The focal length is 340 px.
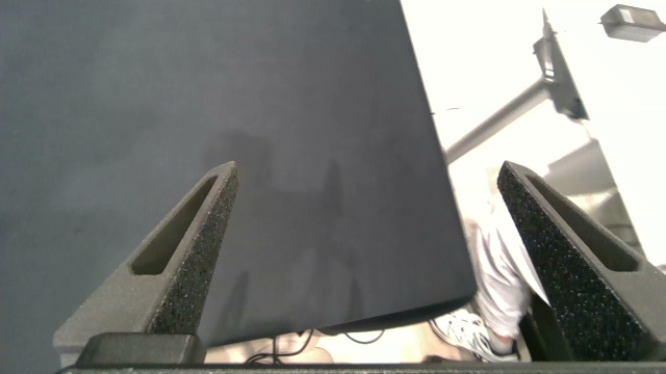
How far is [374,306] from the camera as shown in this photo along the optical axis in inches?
12.69

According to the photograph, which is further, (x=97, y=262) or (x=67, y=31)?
(x=67, y=31)

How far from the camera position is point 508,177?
118 millimetres

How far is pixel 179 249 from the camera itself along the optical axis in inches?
3.29

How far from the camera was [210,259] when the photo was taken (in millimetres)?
99

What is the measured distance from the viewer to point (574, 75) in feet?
1.943

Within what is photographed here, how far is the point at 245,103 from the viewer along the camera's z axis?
1.151 ft

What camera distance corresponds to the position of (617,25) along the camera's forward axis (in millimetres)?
606

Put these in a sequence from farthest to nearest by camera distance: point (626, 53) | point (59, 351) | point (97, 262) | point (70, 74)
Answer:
point (626, 53) → point (70, 74) → point (97, 262) → point (59, 351)

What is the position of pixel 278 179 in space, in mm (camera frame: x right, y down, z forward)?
(-59, -8, 335)

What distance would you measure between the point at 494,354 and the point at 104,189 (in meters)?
1.240

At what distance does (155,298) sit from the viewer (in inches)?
2.75

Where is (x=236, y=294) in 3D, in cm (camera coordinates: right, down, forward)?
(-8.7, 9.3, 29.2)

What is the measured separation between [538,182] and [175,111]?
1.053 ft

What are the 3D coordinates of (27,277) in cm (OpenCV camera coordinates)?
(-23.5, 6.9, 25.4)

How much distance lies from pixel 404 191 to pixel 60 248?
313 millimetres

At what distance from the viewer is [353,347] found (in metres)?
1.069

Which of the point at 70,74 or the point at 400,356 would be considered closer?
the point at 70,74

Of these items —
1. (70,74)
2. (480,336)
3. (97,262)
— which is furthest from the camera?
(480,336)

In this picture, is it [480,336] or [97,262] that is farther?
[480,336]

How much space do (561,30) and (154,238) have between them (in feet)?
2.514

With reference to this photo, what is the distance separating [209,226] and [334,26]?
38.5 centimetres

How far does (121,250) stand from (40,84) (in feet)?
0.562
